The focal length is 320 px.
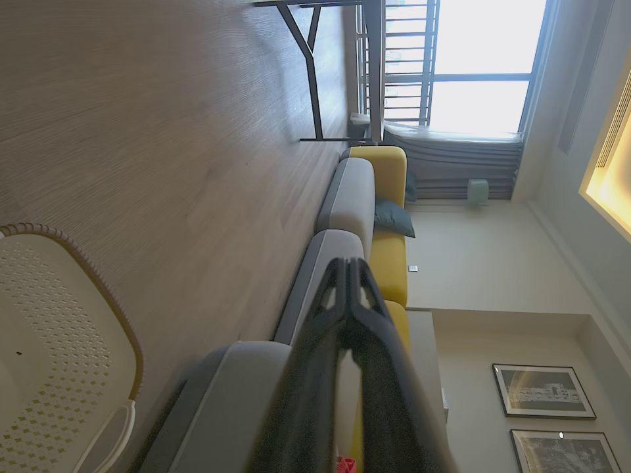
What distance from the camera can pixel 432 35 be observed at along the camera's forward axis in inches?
120.72

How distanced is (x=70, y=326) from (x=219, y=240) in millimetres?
550

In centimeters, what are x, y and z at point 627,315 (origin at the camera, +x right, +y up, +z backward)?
(216.5, -55.7, -194.9)

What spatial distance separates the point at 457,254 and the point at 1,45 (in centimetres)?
306.3

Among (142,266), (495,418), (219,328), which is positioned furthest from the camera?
(495,418)

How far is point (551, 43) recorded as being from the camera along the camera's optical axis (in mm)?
2616

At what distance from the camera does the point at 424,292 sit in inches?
102.03

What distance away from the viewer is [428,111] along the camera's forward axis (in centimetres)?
348.3

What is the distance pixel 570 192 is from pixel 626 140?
686mm

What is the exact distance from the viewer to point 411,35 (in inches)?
123.63

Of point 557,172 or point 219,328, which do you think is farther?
point 557,172

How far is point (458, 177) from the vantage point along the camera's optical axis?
138.79 inches

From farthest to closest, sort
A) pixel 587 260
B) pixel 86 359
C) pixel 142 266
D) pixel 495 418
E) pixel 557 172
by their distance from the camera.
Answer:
pixel 557 172 > pixel 587 260 > pixel 495 418 > pixel 142 266 > pixel 86 359

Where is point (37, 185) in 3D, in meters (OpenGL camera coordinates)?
(-0.403, 0.075, -0.501)

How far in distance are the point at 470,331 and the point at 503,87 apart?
259.6 centimetres

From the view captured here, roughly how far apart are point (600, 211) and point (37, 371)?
319.4 cm

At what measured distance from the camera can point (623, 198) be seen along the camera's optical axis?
2135mm

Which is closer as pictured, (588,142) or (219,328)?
(219,328)

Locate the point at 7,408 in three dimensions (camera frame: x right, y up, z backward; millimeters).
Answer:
(-402, -225, -450)

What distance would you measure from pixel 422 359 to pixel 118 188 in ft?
6.70

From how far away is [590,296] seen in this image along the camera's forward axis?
7.378ft

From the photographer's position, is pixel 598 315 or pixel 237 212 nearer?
pixel 237 212

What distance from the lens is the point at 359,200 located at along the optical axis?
7.264 feet
